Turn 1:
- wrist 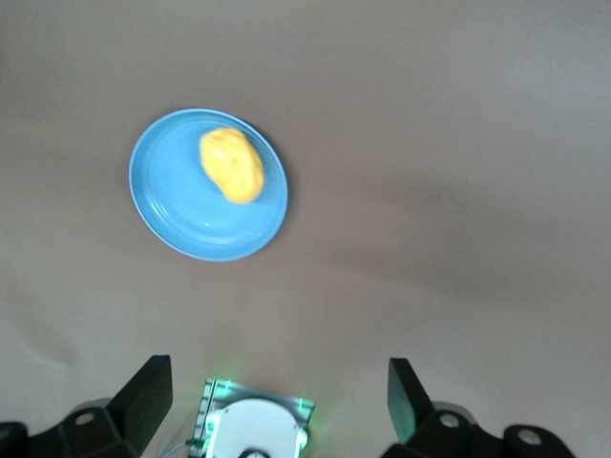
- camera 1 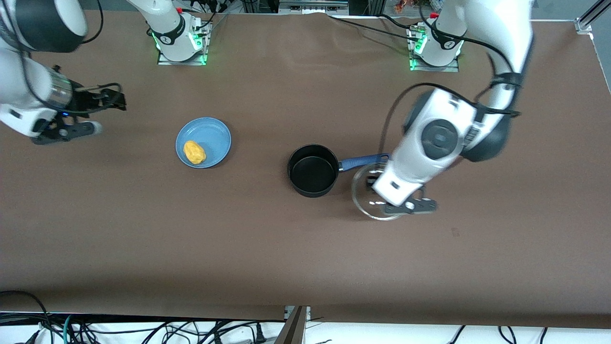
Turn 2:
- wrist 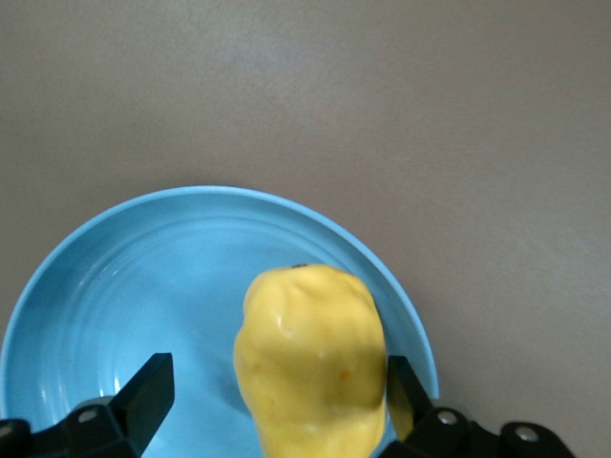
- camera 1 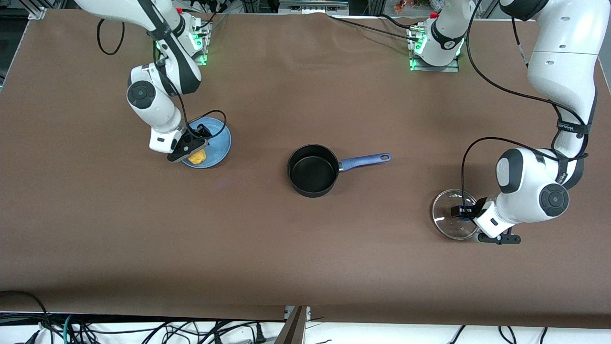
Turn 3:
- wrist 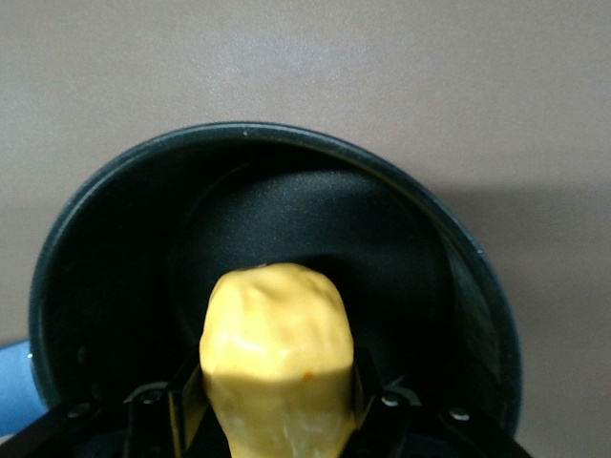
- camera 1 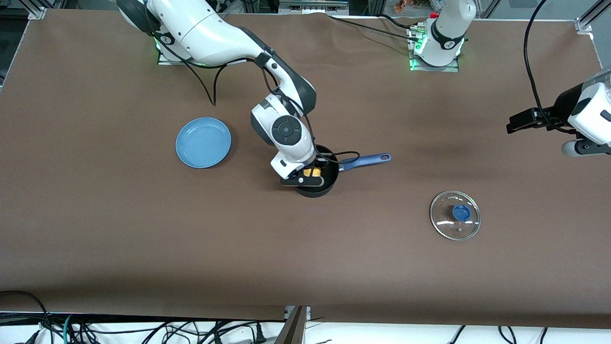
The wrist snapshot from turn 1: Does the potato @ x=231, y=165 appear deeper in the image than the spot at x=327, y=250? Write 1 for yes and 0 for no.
0
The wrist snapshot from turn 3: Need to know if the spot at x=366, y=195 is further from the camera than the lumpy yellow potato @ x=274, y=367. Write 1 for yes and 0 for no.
1
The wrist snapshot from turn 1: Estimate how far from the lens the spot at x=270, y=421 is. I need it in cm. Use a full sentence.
From the look of it, the spot at x=270, y=421 is 61.5 cm from the camera.
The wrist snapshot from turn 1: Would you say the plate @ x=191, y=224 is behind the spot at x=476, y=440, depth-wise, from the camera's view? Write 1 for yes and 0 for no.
1
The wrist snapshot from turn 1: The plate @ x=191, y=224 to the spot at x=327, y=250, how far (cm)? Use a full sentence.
Between the plate @ x=191, y=224 and the spot at x=327, y=250, the distance is 18.5 cm.
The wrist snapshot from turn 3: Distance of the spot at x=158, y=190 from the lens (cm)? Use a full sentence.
Seen from the camera, the spot at x=158, y=190 lies at a depth of 15.4 cm.
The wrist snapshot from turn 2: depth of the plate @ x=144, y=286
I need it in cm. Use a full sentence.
Looking through the camera, the plate @ x=144, y=286 is about 17.5 cm away.
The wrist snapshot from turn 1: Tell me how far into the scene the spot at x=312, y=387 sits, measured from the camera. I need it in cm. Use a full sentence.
The estimated depth of the spot at x=312, y=387 from the camera is 62.3 cm.
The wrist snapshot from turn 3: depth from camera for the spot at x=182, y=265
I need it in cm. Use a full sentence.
The spot at x=182, y=265 sits 21.0 cm from the camera.
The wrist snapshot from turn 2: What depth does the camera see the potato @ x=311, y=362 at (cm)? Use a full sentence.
From where the picture was taken, the potato @ x=311, y=362 is about 13.0 cm away.
